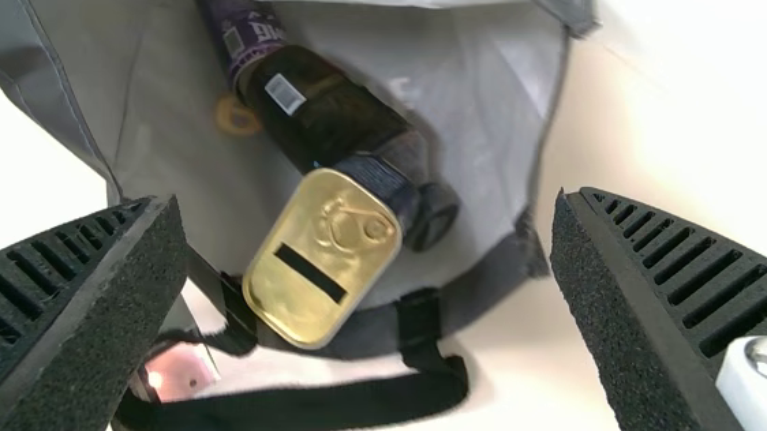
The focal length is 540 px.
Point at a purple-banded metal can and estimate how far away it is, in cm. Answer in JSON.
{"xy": [247, 27], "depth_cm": 38.6}
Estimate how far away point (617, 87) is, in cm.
42.2
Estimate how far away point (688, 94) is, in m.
0.41
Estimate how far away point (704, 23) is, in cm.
36.6
